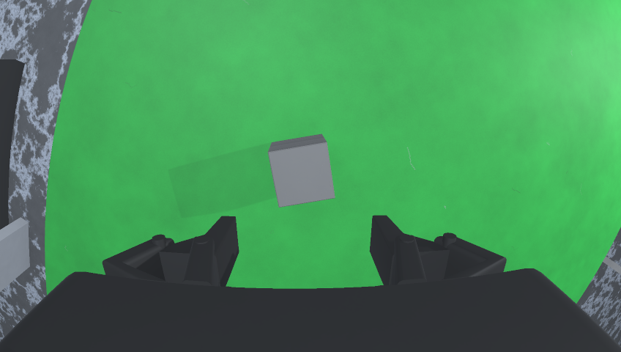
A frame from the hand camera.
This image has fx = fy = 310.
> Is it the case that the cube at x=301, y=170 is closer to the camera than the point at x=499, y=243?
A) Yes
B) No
A)
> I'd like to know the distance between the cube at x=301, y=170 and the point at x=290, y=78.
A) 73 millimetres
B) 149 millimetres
A)
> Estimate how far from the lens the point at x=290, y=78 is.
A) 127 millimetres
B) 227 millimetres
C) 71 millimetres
B)
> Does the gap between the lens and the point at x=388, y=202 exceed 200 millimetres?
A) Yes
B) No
A)
